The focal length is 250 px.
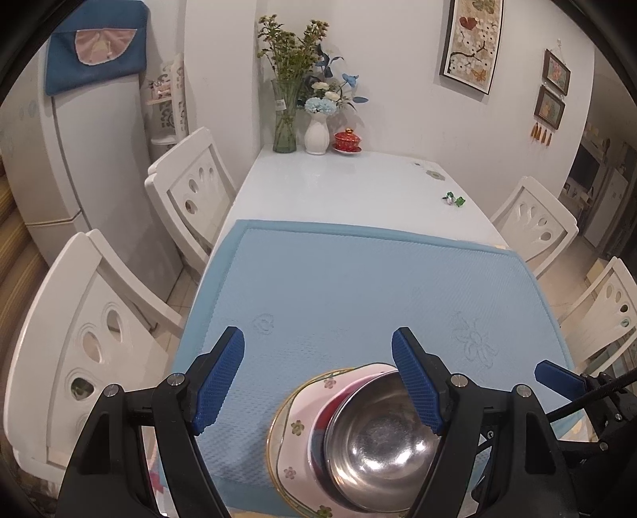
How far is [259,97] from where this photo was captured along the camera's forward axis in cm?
69.4

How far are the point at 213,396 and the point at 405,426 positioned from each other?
179 millimetres

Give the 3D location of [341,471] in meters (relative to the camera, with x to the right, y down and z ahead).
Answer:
(0.017, 0.137, 0.120)

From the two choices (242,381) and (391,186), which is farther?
(391,186)

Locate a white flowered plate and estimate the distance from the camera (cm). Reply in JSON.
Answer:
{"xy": [292, 430], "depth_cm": 19.5}

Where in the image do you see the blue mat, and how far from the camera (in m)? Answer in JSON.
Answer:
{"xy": [350, 287], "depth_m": 0.385}

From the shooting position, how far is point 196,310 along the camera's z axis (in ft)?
1.07

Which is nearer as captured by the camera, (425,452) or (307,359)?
(425,452)

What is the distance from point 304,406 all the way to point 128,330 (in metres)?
0.29

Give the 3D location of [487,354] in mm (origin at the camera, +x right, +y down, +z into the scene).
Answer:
(277, 142, 305)

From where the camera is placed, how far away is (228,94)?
0.58 m

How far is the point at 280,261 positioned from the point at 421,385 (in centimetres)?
35.3

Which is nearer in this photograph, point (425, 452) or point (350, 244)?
point (425, 452)

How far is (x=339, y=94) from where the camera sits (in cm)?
68.8

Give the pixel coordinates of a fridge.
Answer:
[80,159]

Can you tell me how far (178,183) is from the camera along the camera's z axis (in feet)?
1.45

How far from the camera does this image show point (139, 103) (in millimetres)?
621

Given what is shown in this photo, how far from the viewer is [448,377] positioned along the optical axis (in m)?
0.07

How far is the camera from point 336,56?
62.0cm

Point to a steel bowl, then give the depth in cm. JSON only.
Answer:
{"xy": [378, 446], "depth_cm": 16.0}

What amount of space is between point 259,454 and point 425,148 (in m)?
1.12
